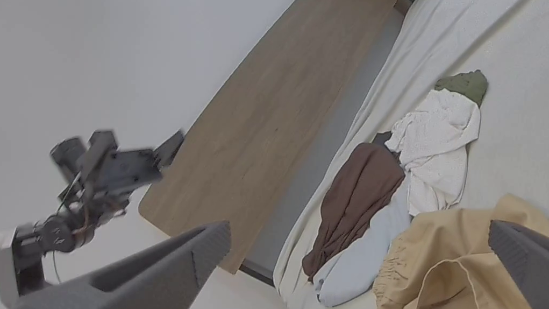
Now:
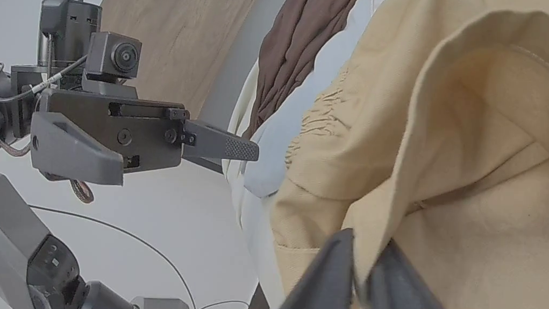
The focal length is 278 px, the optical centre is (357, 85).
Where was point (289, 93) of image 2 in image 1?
[352, 241]
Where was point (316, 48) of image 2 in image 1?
[371, 214]
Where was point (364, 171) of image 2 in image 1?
[412, 293]
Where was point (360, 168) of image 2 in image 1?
[411, 292]
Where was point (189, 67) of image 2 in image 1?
[253, 197]
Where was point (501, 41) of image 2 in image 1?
[449, 263]
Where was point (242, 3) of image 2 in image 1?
[298, 150]
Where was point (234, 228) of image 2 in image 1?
out of view
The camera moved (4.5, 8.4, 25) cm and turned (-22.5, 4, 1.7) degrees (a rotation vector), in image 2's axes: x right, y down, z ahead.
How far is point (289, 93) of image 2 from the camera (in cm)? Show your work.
Match in image 1: (352, 241)
Lens distortion: too large to triangulate
Depth by eye ≈ 36.5 cm
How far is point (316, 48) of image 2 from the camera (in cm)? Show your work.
Match in image 1: (371, 214)
Lens distortion: too large to triangulate
Depth by eye ≈ 35.0 cm
